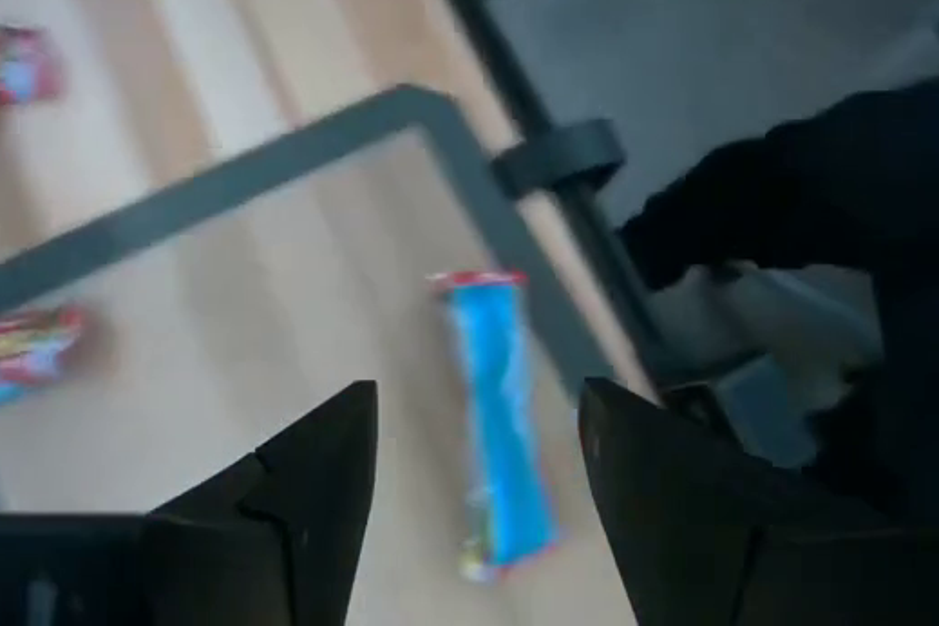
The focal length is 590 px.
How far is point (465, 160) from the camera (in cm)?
28.5
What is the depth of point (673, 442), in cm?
7.9
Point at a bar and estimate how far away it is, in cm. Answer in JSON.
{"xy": [500, 418], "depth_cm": 24.3}
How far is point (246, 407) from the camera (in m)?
0.261
